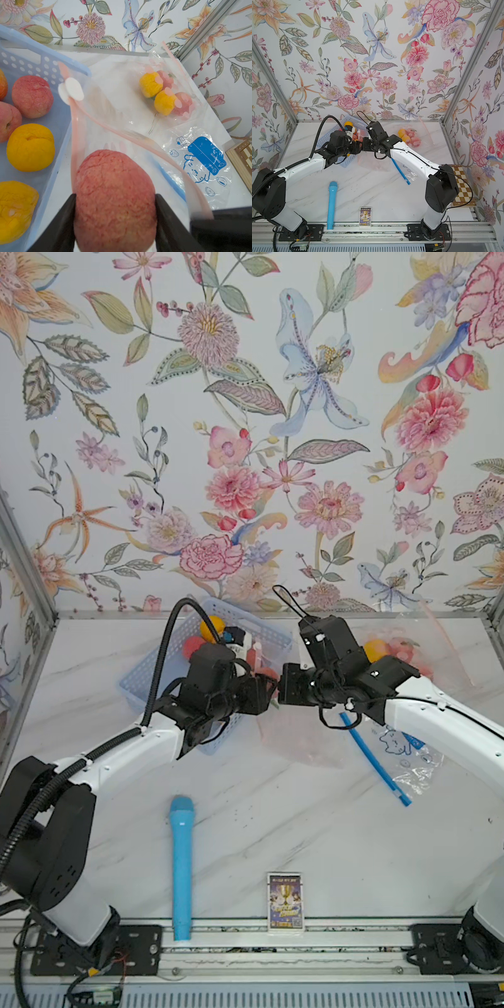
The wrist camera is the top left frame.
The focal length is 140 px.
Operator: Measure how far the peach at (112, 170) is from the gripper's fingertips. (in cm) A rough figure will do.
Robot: 3 centimeters.
